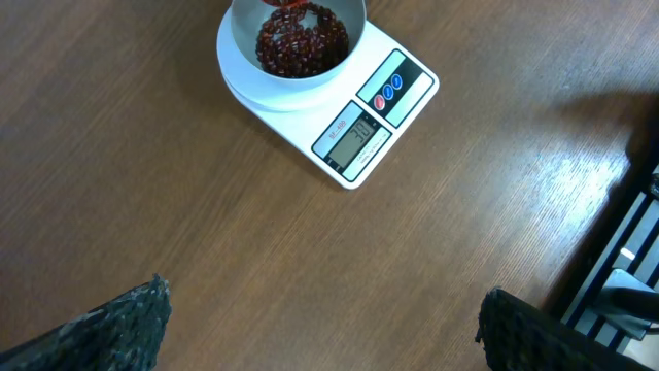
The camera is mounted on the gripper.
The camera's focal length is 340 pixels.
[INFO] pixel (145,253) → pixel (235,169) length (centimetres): 13
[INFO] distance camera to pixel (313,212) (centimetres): 35
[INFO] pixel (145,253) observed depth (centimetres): 35
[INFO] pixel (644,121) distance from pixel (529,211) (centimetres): 16
